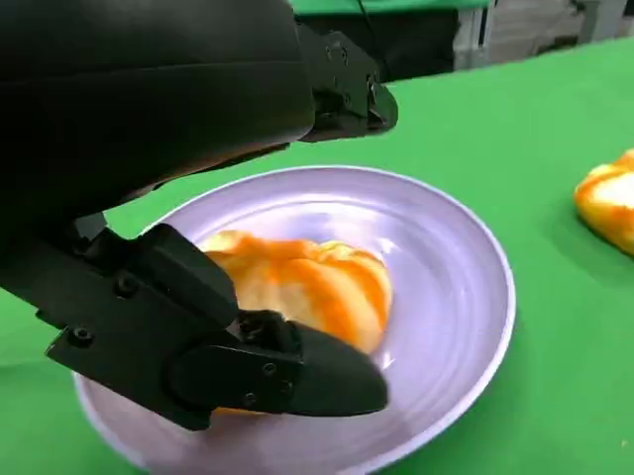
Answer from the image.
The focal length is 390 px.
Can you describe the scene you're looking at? My black gripper is reaching over a pale purple plate with an orange-and-cream, bread-like item on it. The plate rests on a bright green surface, and a similar item sits off to the right. Farther back there is something dark and a grey area.
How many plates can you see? I can see one plate.
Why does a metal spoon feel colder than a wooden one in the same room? Metal conducts heat away from your hand faster than wood does, so it feels colder even at the same temperature.
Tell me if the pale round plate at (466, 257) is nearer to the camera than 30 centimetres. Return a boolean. True
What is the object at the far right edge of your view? It looks like a bread roll, or a toy one, in orange and cream.
